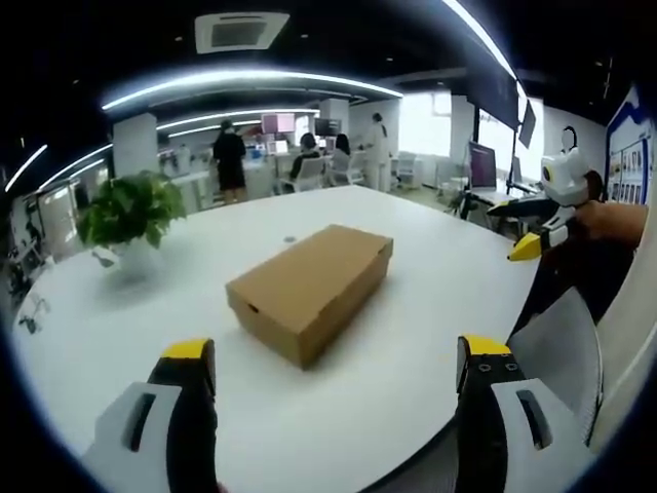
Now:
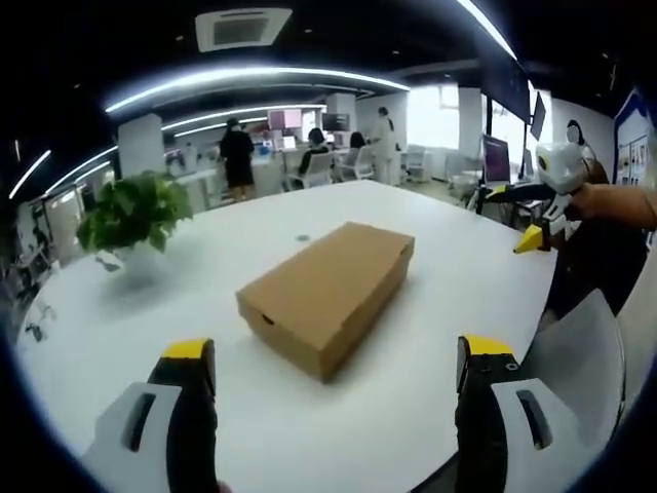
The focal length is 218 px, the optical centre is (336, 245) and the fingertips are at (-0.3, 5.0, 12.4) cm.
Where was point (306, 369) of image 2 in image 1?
[287, 356]
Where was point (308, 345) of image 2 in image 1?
[287, 330]
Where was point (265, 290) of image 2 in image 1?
[252, 283]
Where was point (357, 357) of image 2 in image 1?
[336, 348]
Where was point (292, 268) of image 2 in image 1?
[277, 265]
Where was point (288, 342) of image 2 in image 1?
[271, 330]
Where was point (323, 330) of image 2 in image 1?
[301, 318]
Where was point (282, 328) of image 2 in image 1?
[266, 315]
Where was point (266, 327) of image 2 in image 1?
[251, 315]
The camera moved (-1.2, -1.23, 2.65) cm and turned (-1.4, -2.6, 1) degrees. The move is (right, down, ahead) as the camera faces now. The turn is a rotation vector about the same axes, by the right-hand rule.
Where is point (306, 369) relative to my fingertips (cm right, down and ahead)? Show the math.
Same point in image 1: (287, 356)
Lens distortion: too large to triangulate
Estimated depth ≈ 24.9 cm
Right of the camera ≈ -4.0 cm
Down from the camera ≈ 16.2 cm
From the fingertips = (right, down, depth) − fingertips = (-4.0, 16.2, 24.9) − (-0.3, 5.0, 12.4) = (-3.7, 11.2, 12.5) cm
Is that point where the fingertips would close? no
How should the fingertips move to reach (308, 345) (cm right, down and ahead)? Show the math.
Same point in image 1: (287, 330)
Lens distortion: too large to triangulate
Estimated depth ≈ 20.8 cm
Right of the camera ≈ -2.9 cm
Down from the camera ≈ 10.5 cm
From the fingertips = (right, down, depth) − fingertips = (-2.9, 10.5, 20.8) − (-0.3, 5.0, 12.4) = (-2.6, 5.5, 8.4) cm
Is that point where the fingertips would close? no
